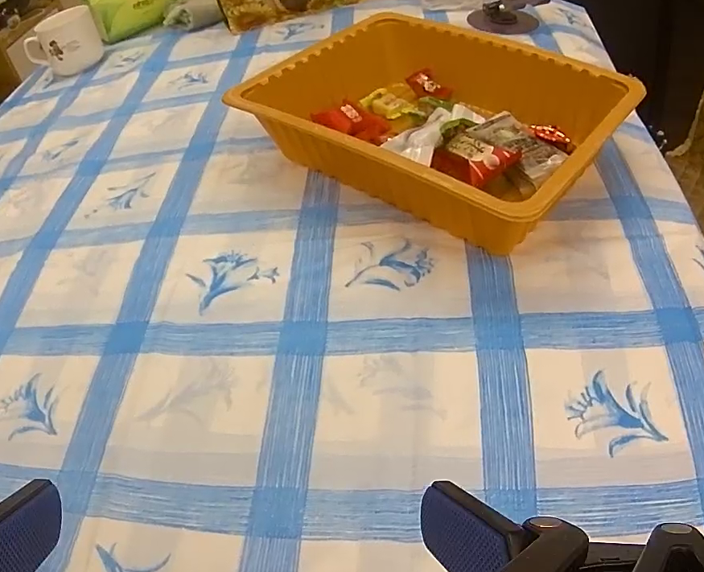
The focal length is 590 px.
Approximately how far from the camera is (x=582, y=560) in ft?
0.267

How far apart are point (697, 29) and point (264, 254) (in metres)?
2.731

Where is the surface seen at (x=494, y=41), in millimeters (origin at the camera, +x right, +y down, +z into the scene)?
(131, -214, 492)

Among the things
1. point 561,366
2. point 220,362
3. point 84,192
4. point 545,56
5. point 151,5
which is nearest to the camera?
point 561,366

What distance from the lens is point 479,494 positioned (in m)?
0.284

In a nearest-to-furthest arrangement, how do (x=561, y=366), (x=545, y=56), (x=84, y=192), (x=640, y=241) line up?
1. (x=561, y=366)
2. (x=640, y=241)
3. (x=545, y=56)
4. (x=84, y=192)

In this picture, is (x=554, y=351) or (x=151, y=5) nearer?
(x=554, y=351)

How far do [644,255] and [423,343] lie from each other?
0.175m

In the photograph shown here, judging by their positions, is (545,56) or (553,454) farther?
(545,56)

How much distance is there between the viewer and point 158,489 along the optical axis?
30.1 cm

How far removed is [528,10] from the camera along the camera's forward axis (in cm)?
70.4

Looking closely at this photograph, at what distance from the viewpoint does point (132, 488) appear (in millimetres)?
302

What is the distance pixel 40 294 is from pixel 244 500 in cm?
25.5

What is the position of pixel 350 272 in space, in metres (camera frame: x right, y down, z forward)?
(-0.001, -0.009, 0.402)

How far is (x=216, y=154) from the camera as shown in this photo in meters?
0.531

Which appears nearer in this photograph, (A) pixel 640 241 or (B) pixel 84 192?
(A) pixel 640 241

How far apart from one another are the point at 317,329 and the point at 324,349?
17 millimetres

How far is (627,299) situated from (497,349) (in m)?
0.099

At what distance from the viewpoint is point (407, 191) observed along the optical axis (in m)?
0.408

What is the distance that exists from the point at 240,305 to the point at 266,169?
0.156 meters

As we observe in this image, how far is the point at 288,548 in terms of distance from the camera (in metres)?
0.273

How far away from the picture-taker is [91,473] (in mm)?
310

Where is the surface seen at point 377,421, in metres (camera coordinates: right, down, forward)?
(0.015, 0.072, 0.320)
